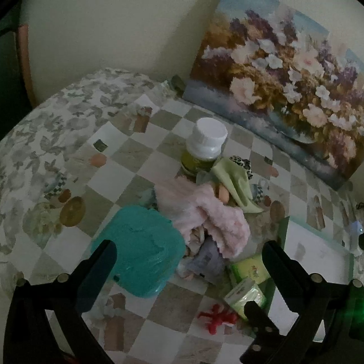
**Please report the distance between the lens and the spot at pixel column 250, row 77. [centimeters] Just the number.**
36.4

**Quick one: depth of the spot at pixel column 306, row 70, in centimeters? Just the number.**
28.2

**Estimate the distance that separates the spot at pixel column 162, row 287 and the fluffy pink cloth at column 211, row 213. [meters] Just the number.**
0.109

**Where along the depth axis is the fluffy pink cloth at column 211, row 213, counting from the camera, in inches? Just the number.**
8.5

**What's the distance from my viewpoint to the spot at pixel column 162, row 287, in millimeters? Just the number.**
151

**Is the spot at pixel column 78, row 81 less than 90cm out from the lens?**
Yes.

